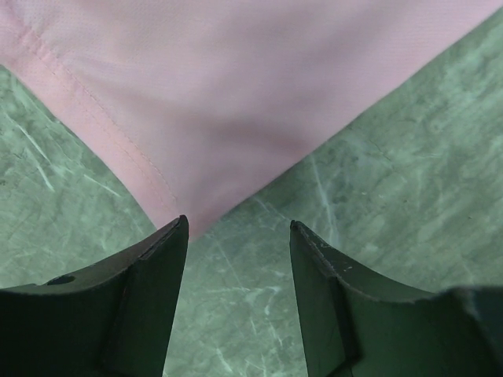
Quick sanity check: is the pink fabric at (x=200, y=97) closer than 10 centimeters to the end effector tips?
Yes.
